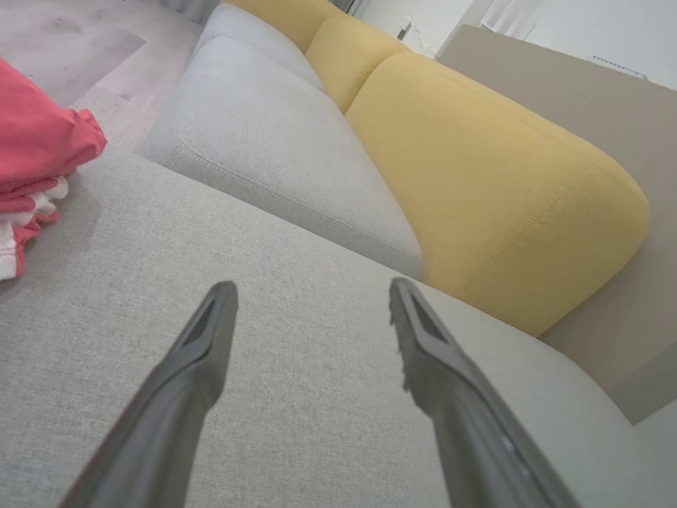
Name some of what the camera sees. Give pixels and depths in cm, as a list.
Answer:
- plump yellow cushion [494,194]: 79.6 cm

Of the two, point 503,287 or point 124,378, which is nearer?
point 124,378

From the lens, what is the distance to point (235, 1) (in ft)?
8.09

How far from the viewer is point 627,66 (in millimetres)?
1305

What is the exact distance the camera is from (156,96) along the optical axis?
1511mm

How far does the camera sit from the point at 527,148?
789mm

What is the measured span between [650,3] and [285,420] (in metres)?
1.79

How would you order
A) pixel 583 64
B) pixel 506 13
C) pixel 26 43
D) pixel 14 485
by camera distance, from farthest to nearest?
pixel 506 13
pixel 26 43
pixel 583 64
pixel 14 485

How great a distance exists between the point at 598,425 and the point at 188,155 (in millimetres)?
698

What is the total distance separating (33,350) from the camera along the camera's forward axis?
19.2 cm

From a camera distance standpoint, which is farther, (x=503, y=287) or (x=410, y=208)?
(x=410, y=208)

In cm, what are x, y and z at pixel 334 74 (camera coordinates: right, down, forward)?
(-1.8, -86.4, 188.3)

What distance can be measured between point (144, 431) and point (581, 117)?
4.194 ft

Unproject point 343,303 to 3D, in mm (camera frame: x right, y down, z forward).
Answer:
(5, 50, 391)

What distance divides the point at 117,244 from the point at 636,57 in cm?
164.7

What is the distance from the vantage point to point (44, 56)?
4.045ft

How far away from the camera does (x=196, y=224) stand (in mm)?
359

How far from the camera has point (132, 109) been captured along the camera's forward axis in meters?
1.31
